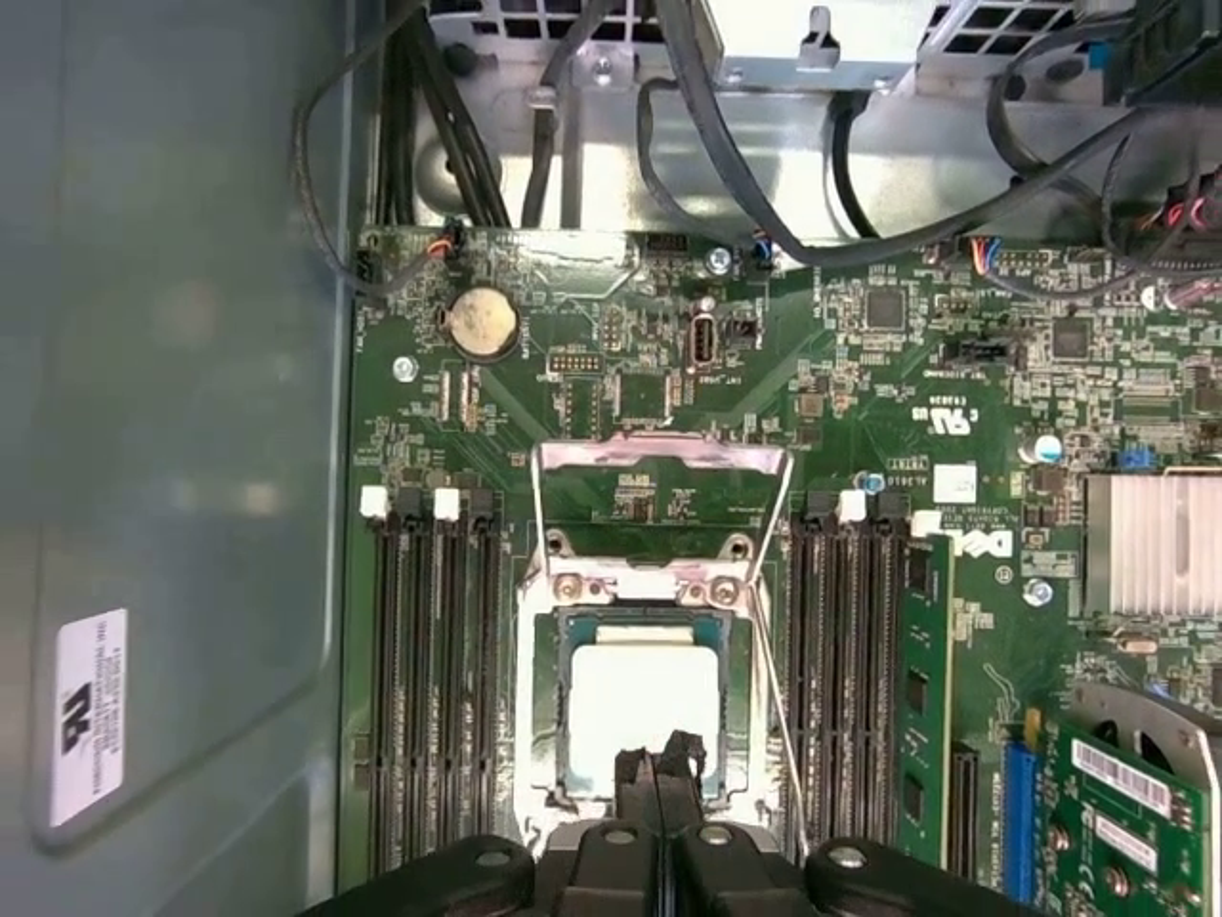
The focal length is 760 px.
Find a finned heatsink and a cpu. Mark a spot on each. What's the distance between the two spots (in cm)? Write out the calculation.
Finned heatsink: at (1150, 541), depth ≈ 22.4 cm
Cpu: at (640, 705), depth ≈ 22.1 cm
Difference across the image ≈ 16.0 cm
Depth difference = 22.4 - 22.1 = 0.3 cm
Total distance = √(difference across the image² + depth difference²) = √(16.0² + 0.3²) = 16.0 cm
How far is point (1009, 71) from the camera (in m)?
0.225
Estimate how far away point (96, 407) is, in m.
0.119
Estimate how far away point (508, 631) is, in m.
0.229
